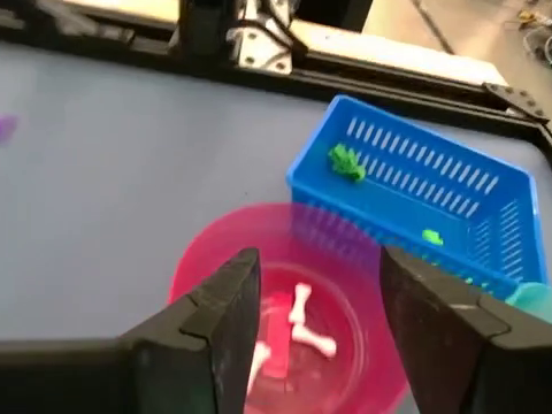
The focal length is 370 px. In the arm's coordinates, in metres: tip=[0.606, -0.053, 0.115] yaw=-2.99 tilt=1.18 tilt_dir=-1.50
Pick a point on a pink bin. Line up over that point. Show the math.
Pink bin: at (198, 267)
Spot straight below the gripper: (260, 398)
Error right in the image: about -0.040 m
Error up in the image: about 0.049 m
Image right, in the arm's axes = (cos(yaw), sin(yaw)) = (cos(-2.99), sin(-2.99)) = (-0.989, -0.151)
Image up, in the arm's axes = (-sin(yaw), cos(yaw)) = (0.151, -0.989)
Move = error right * image right + error up * image up = -0.040 * (-0.989, -0.151) + 0.049 * (0.151, -0.989) = (0.047, -0.042) m
New position = tip + move = (0.606, -0.053) + (0.047, -0.042) = (0.653, -0.095) m
Distance to move = sqrt(0.047^2 + (-0.042)^2) = 0.063 m
Lined up to begin with (within 0.02 m)? 0.063 >= 0.02, so no
